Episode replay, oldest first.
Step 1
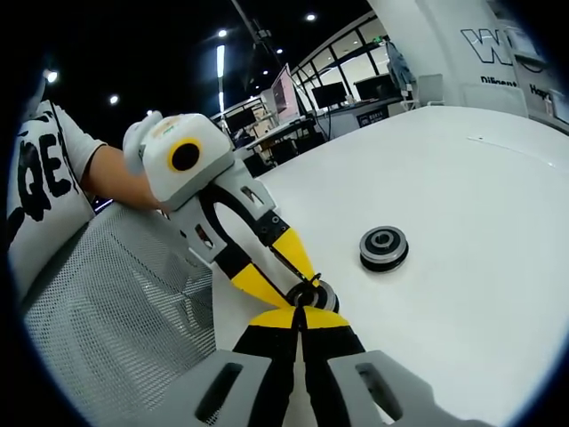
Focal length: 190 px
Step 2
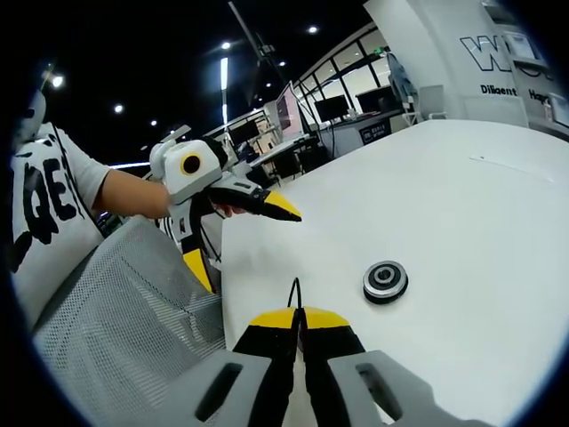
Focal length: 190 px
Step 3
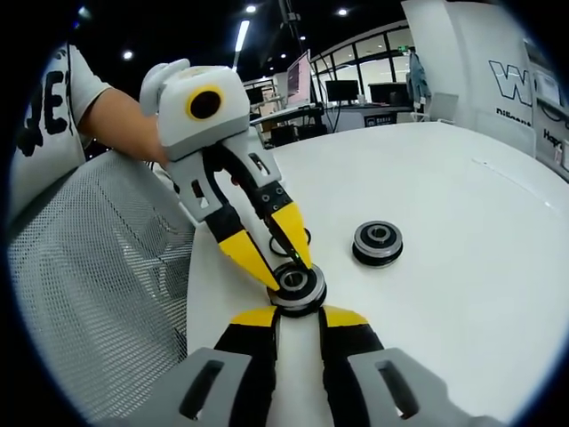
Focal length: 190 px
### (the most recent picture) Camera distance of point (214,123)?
12.2 centimetres

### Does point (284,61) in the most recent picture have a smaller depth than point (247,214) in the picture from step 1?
no

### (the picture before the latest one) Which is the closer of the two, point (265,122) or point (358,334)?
point (358,334)

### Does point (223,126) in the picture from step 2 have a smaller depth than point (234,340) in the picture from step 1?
no

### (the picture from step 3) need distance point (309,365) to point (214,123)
18.0 centimetres

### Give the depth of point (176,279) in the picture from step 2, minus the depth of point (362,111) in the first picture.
-151.6 centimetres

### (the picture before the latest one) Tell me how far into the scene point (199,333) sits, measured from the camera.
18.9 centimetres

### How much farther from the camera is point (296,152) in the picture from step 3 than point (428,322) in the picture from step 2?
37.8 centimetres

